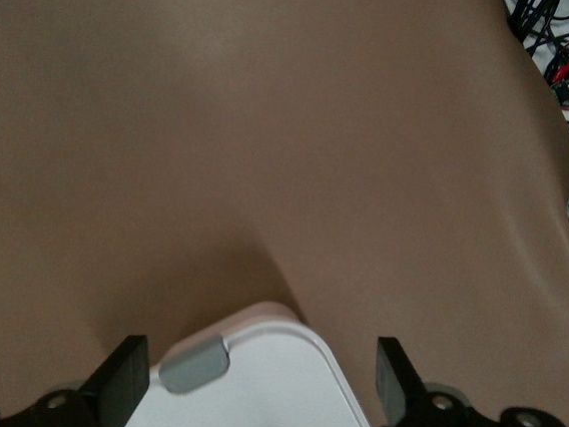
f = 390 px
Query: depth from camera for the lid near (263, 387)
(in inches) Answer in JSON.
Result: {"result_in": 14.5}
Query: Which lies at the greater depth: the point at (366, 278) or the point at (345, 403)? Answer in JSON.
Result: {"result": "point at (366, 278)"}
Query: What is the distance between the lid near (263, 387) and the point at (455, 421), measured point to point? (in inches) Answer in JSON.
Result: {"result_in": 11.8}
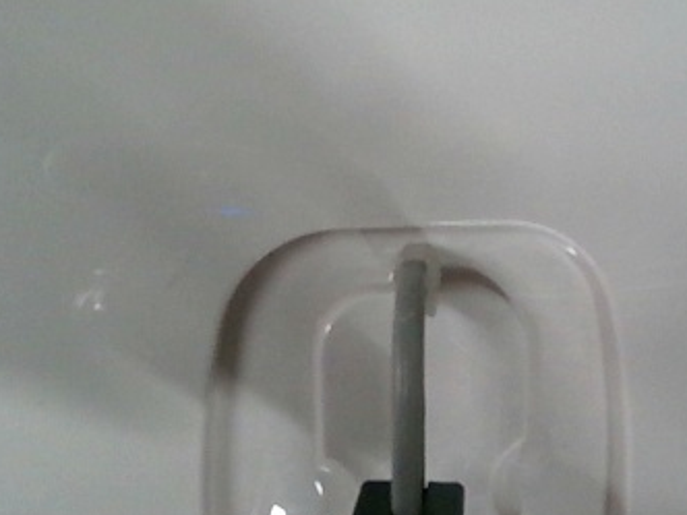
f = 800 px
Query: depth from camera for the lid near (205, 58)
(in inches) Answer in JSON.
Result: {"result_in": 7.0}
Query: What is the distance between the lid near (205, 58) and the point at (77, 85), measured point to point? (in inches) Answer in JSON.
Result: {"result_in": 1.0}
